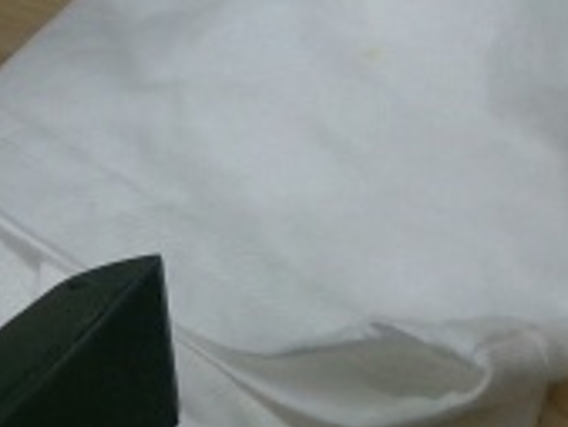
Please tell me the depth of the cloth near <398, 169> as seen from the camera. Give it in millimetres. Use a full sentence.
Looking through the camera, the cloth near <398, 169> is about 136 mm away.
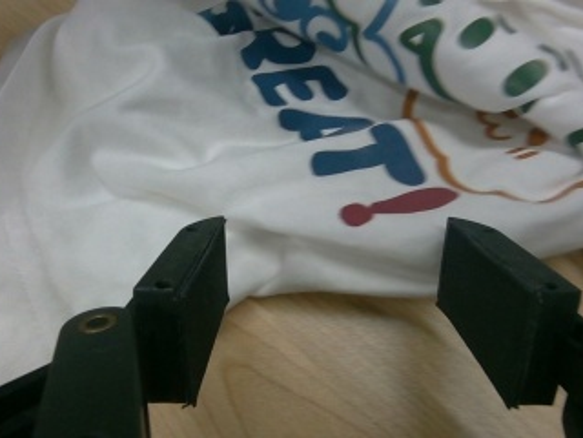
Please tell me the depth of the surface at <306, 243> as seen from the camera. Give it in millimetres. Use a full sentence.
Looking through the camera, the surface at <306, 243> is about 98 mm away.
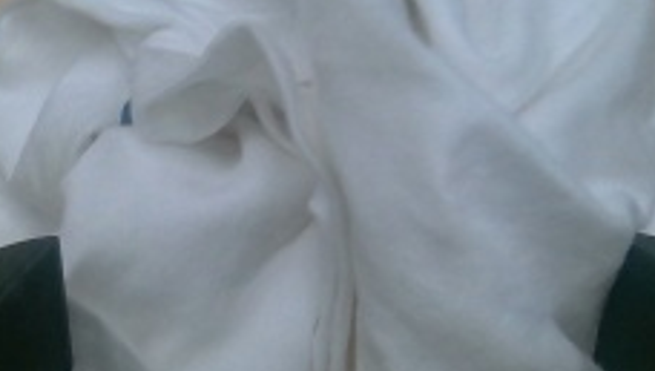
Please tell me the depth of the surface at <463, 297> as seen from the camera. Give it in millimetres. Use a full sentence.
Looking through the camera, the surface at <463, 297> is about 86 mm away.
